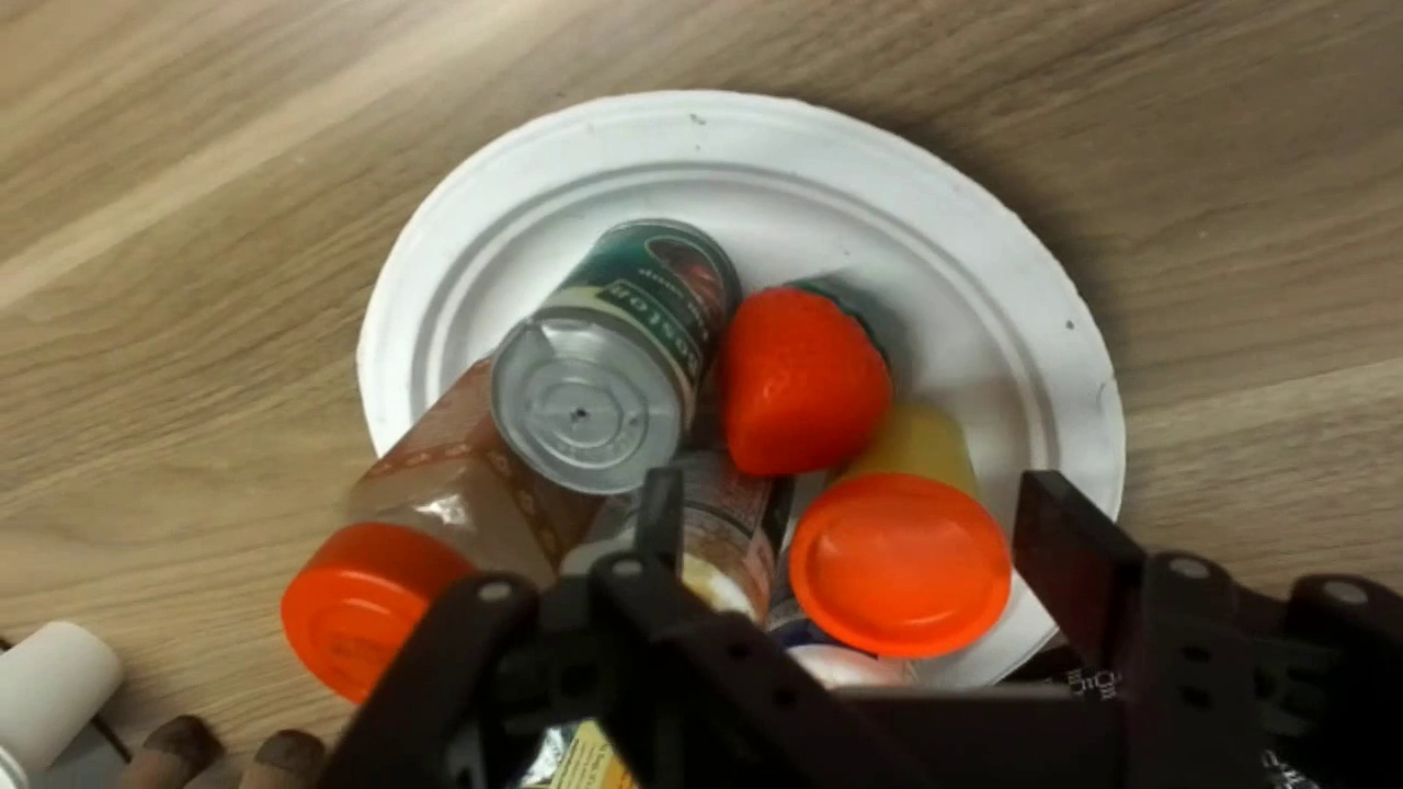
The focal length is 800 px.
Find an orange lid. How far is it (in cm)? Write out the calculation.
Position in the image: (905, 564)
Edges: (796, 531), (1007, 602)
Size in the image = sqrt((1007 - 796)^2 + (602 - 531)^2) = 223 px
True size: about 5.0 cm
Depth = focal length * true size / size in the image = 800 * 5.0 / 223 = 17.9 cm
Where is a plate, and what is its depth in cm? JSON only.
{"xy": [703, 128], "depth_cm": 18.0}
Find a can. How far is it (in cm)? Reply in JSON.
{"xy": [588, 407], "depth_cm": 16.8}
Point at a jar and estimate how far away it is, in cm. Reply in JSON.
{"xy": [466, 525], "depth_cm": 16.3}
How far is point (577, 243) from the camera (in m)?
0.22
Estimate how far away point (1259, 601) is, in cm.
12.2
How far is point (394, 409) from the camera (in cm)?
24.8
